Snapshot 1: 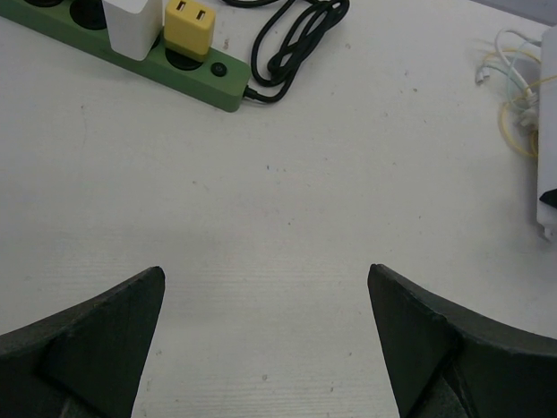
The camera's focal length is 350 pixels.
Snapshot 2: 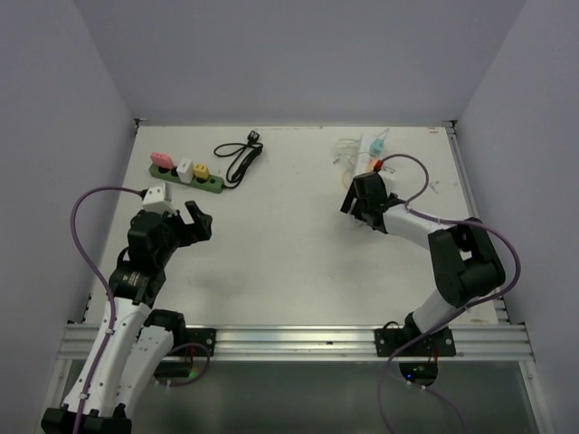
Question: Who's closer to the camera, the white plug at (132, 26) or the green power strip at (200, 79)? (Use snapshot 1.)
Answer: the white plug

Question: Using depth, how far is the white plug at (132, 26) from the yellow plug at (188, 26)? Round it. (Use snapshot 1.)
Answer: 5 centimetres

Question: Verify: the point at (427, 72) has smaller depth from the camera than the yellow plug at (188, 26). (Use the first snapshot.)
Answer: no

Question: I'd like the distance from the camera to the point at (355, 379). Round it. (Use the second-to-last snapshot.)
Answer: 33 centimetres

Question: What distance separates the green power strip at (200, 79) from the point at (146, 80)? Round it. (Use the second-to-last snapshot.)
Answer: 6 centimetres

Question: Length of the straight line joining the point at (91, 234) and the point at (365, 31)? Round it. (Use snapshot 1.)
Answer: 42 centimetres

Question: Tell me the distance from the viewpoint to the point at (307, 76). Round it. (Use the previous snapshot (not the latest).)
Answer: 42 centimetres

